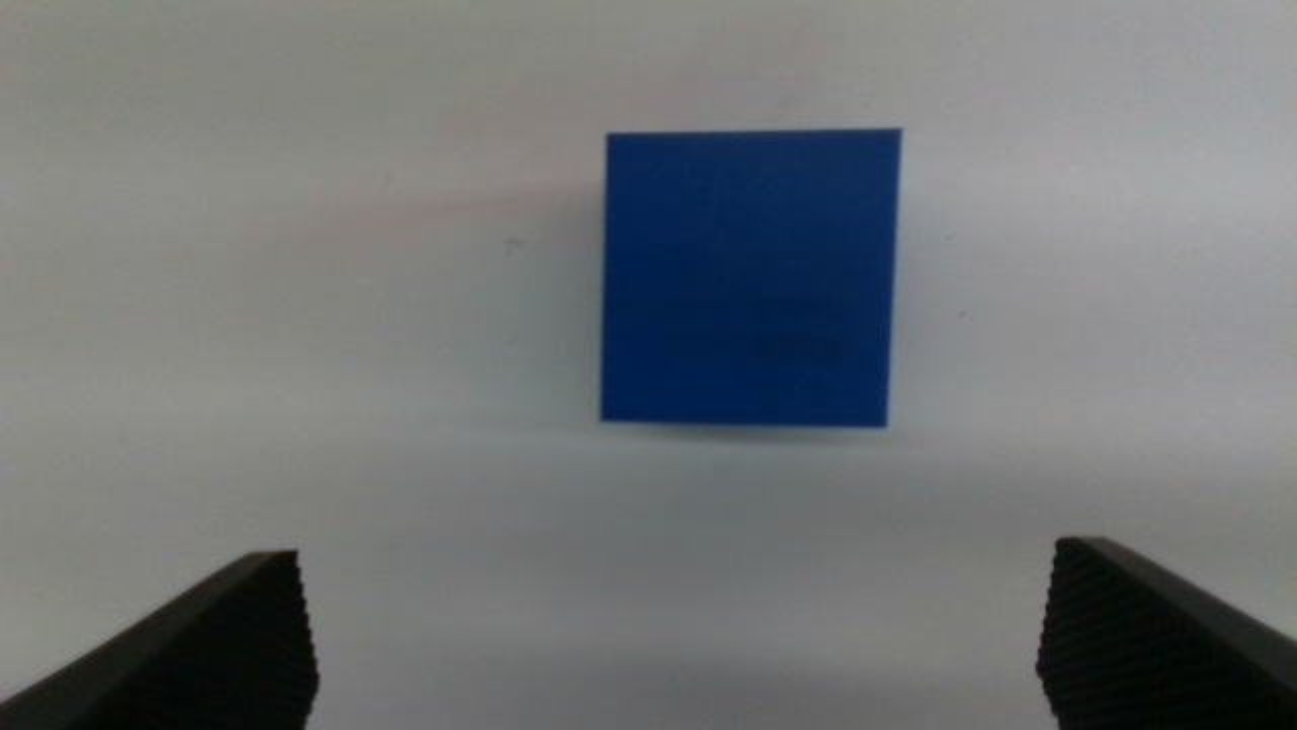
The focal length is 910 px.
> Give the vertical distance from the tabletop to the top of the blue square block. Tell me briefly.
It reaches 5.2 centimetres.
